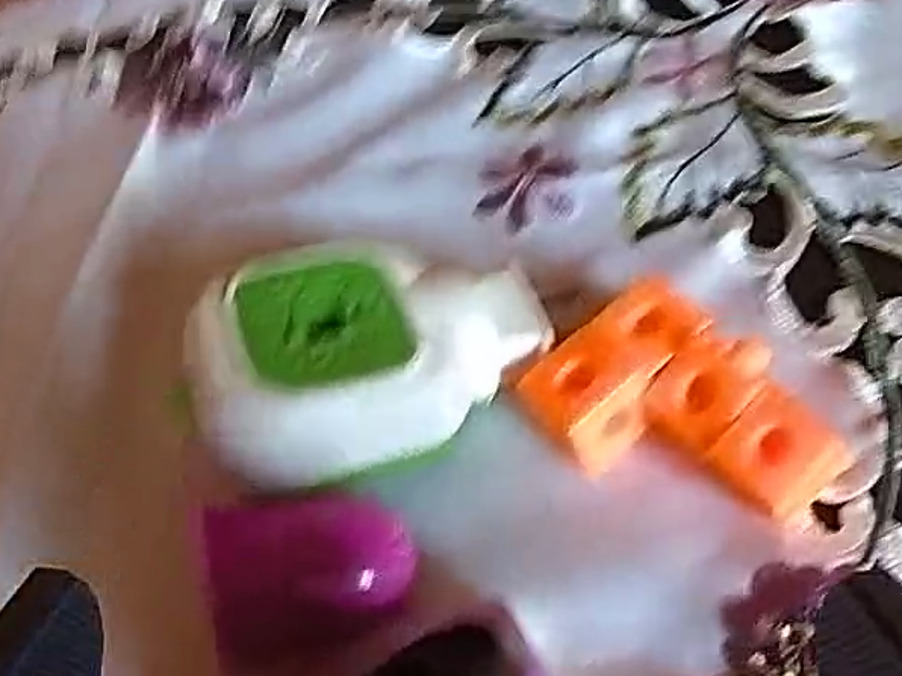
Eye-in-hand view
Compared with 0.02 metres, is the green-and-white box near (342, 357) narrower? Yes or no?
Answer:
no
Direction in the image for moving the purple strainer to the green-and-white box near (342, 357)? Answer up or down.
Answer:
up
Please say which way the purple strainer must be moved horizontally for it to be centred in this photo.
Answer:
right
